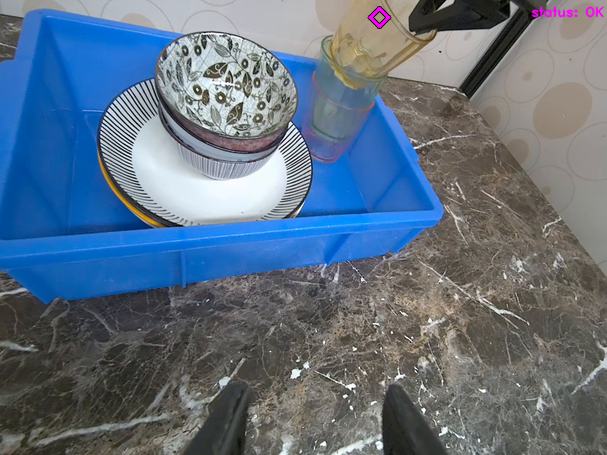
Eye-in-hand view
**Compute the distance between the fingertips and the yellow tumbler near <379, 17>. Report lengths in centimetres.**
About 31.1 cm.

